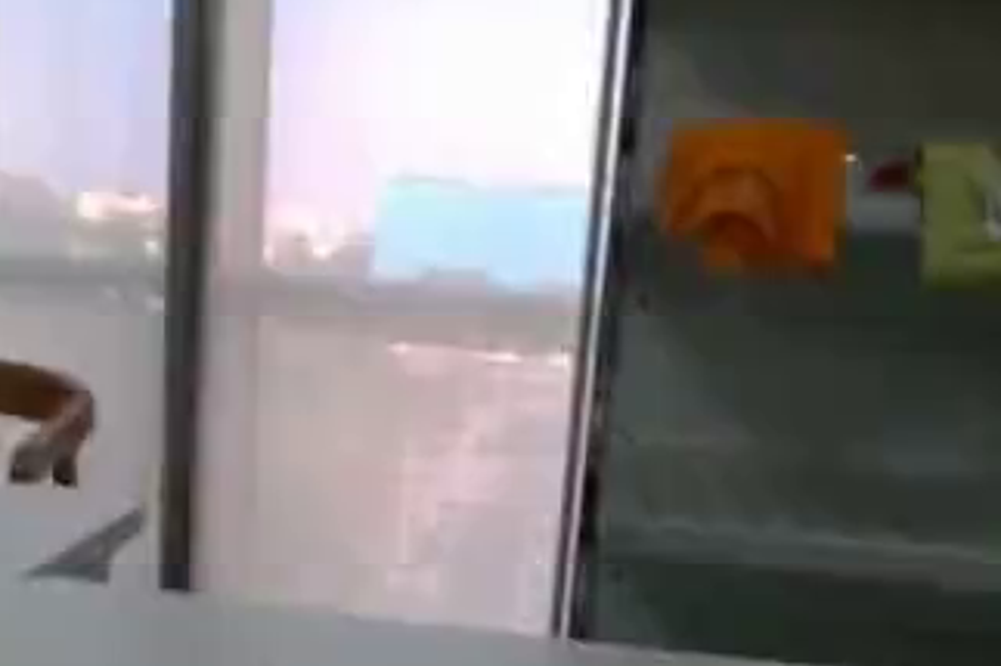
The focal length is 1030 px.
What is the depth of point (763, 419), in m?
1.440
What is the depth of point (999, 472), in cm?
142.0
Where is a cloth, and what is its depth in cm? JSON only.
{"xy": [751, 196], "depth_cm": 102.7}
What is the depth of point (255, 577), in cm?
184.8
